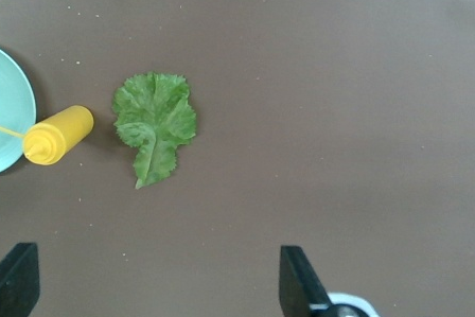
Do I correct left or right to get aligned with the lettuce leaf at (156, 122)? left
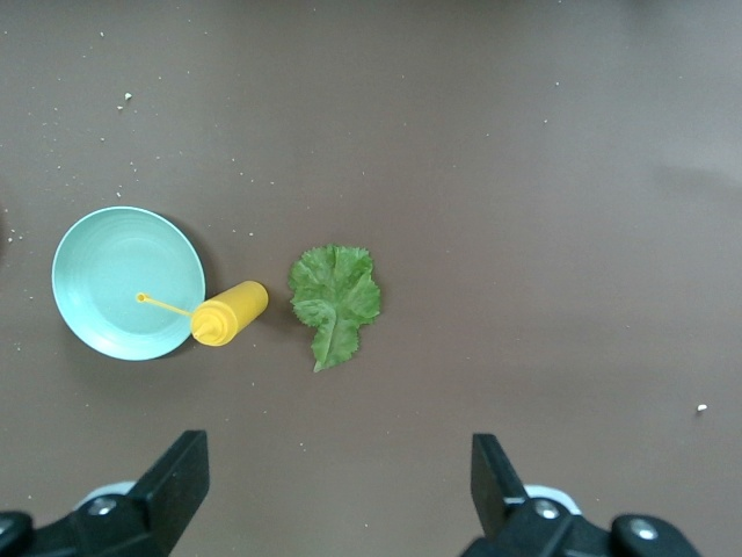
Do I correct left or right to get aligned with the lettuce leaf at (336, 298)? left
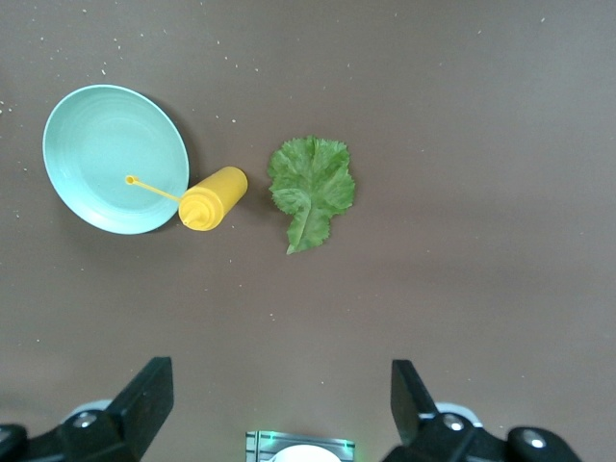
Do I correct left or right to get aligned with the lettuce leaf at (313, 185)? right
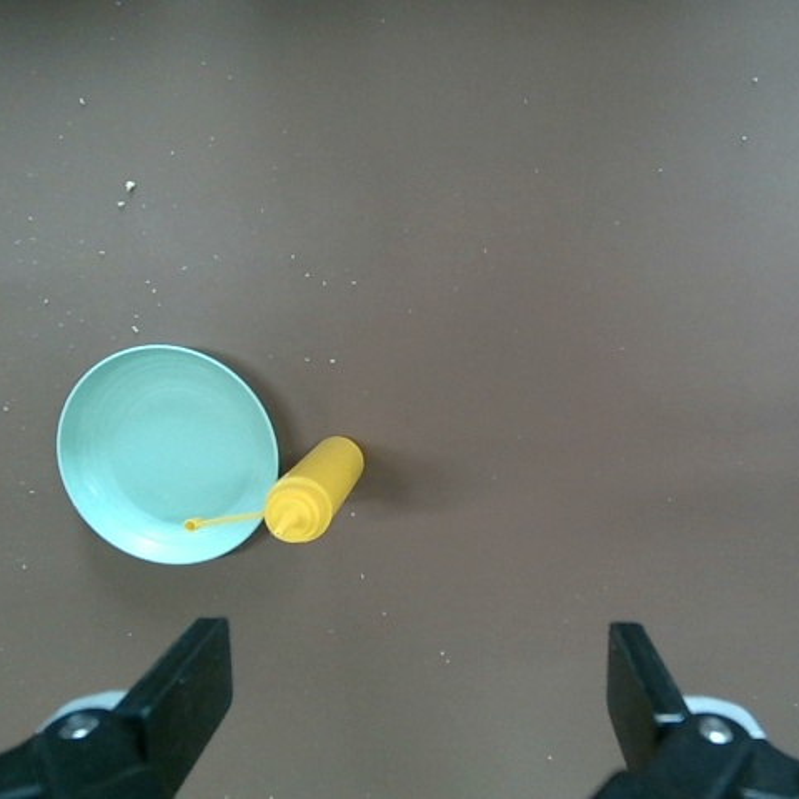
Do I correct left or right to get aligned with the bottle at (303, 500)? left
